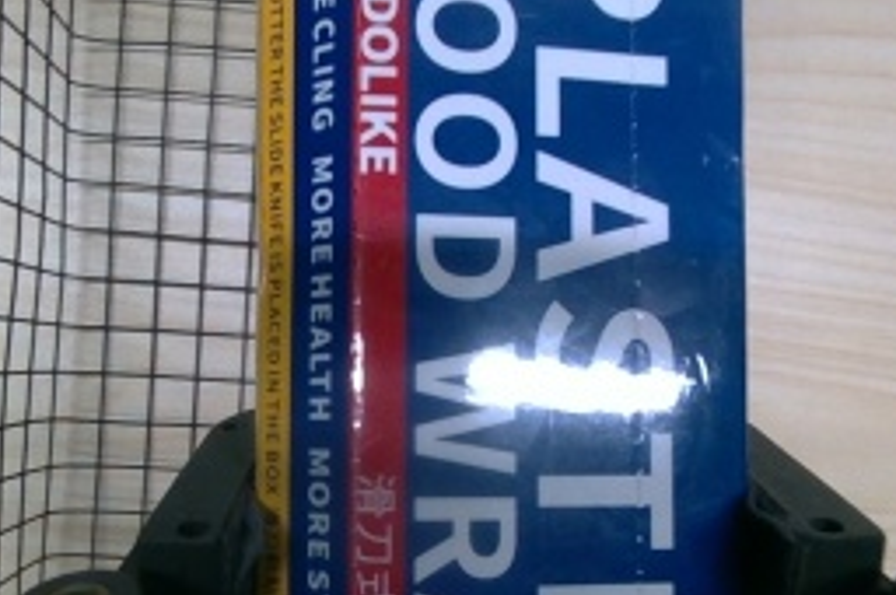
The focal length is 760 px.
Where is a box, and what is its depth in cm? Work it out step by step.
Position in the image: (502, 376)
Edges: (260, 412), (743, 412)
Size in the image = 743 - 260 = 483 px
Real size ≈ 5.0 cm
Distance from the camera = focal length × real size / size in the image = 760 × 5.0 / 483 = 7.9 cm
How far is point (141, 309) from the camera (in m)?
0.212
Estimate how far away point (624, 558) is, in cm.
7.7
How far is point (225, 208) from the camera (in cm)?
21.2
